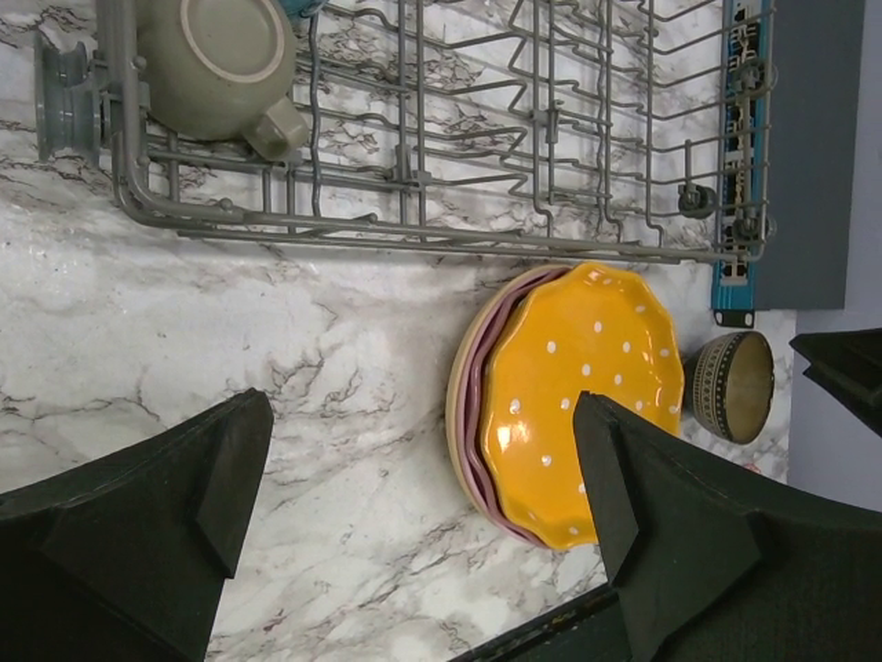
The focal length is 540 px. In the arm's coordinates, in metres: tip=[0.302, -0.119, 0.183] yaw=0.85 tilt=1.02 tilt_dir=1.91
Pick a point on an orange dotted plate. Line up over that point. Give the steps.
Orange dotted plate: pixel (593, 331)
Going straight down, the gripper lands at: (232, 366)
Offset right in the picture ≈ 0.234 m
Offset up in the picture ≈ 0.015 m
Picture right, in the arm's axes = (cos(yaw), sin(yaw)) = (cos(0.85), sin(0.85)) = (0.660, 0.751)
Picture up, in the arm's axes = (-sin(yaw), cos(yaw)) = (-0.751, 0.660)
Move = offset right × picture right + offset up × picture up = 0.234 × (0.660, 0.751) + 0.015 × (-0.751, 0.660) = (0.143, 0.186) m
Target = tip + move = (0.302, -0.119) + (0.143, 0.186) = (0.445, 0.067) m
Distance to move = √(0.143² + 0.186²) = 0.235 m
Already lined up (within 0.02 m)? 0.235 ≥ 0.02, so no
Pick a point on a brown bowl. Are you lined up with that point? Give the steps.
Brown bowl: pixel (731, 375)
Going straight down, the gripper lands at: (232, 366)
Offset right in the picture ≈ 0.433 m
Offset up in the picture ≈ -0.029 m
Picture right, in the arm's axes = (cos(yaw), sin(yaw)) = (cos(0.85), sin(0.85)) = (0.660, 0.751)
Picture up, in the arm's axes = (-sin(yaw), cos(yaw)) = (-0.751, 0.660)
Move = offset right × picture right + offset up × picture up = 0.433 × (0.660, 0.751) + (-0.029) × (-0.751, 0.660) = (0.308, 0.306) m
Target = tip + move = (0.302, -0.119) + (0.308, 0.306) = (0.610, 0.187) m
Distance to move = √(0.308² + 0.306²) = 0.434 m
Lined up (within 0.02 m)? 0.434 ≥ 0.02, so no
